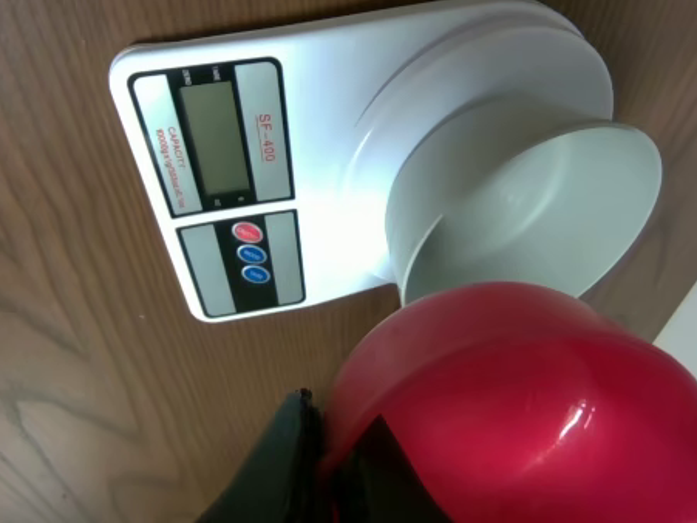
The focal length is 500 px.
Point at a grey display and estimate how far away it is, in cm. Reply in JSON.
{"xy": [209, 98], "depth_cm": 18.7}
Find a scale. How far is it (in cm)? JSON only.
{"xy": [377, 149], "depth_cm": 20.6}
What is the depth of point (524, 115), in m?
0.185
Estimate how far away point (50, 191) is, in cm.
21.0
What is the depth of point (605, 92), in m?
0.224
